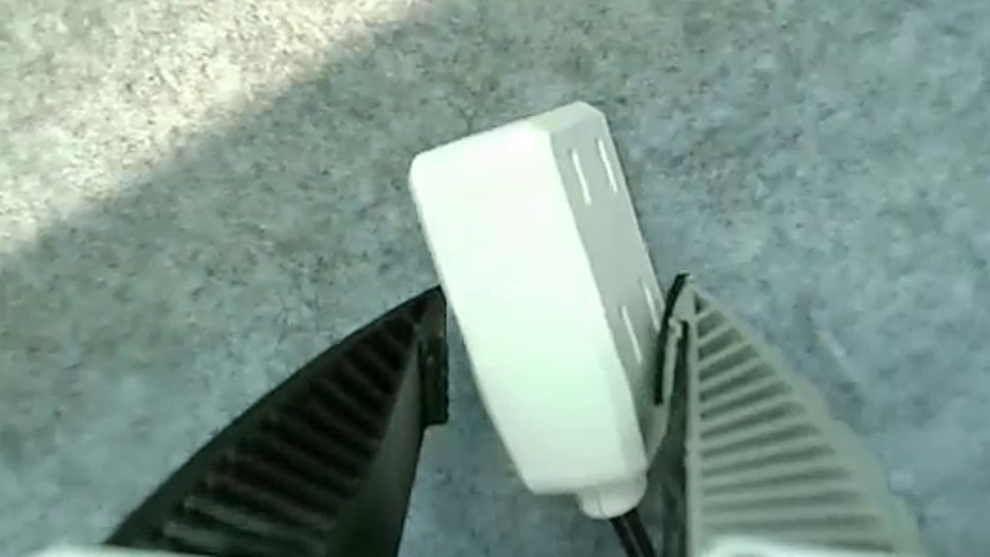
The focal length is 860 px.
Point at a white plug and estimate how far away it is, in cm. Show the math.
Pixel: (523, 202)
Opposite edges: (499, 128), (626, 511)
Size in the image = sqrt((626 - 499)^2 + (511 - 128)^2) = 404 px
Physical size: about 5.5 cm
Distance from the camera = focal length * physical size / size in the image = 860 * 5.5 / 404 = 11.7 cm
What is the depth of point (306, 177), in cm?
13.9
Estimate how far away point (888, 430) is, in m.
0.134
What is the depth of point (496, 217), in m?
0.113
